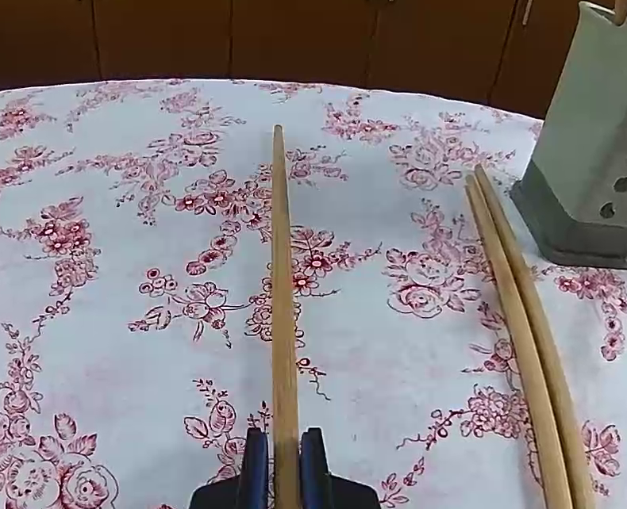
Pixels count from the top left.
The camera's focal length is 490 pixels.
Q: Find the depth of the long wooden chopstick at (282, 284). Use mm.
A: 166 millimeters.
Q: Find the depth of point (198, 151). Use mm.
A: 226 millimeters.
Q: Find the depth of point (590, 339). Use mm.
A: 169 millimeters.
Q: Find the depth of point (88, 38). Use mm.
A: 1177 millimeters.
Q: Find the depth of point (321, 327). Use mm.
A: 160 millimeters.
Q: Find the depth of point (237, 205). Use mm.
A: 200 millimeters.
